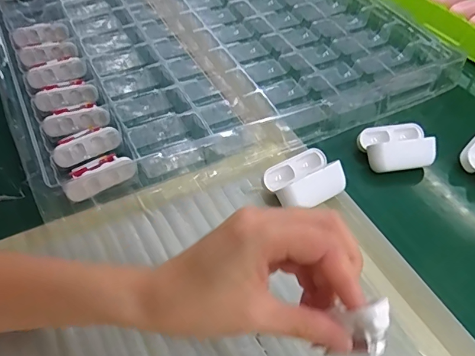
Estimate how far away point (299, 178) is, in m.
0.34
